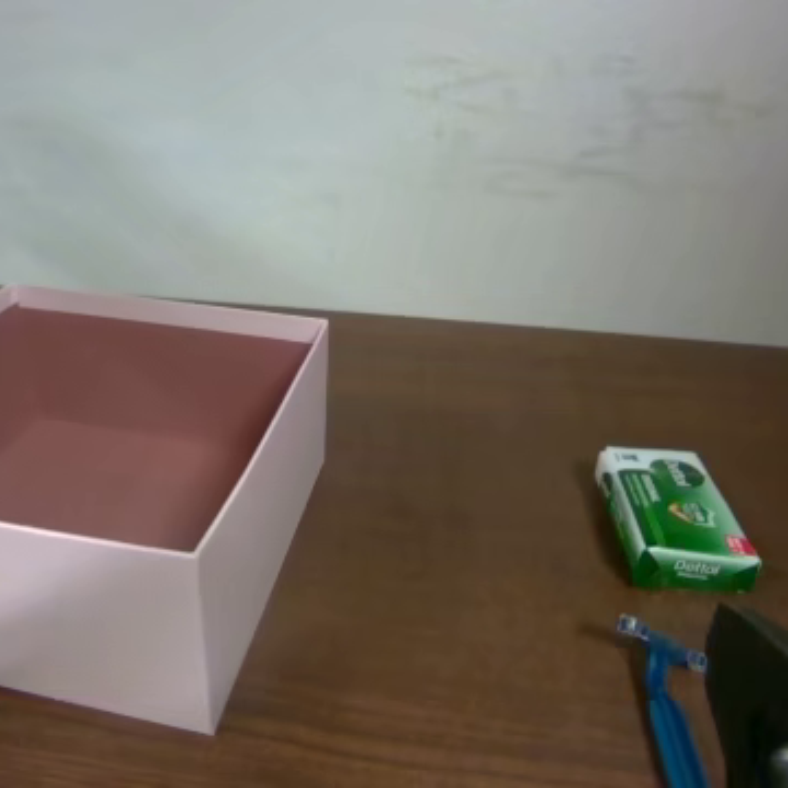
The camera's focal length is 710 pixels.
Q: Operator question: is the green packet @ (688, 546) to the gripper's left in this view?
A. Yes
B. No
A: B
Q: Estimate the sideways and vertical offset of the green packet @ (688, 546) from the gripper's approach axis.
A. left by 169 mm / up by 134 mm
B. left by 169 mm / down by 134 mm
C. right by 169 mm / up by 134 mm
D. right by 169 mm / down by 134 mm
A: D
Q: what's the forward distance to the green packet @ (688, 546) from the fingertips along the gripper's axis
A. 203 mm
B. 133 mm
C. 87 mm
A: A
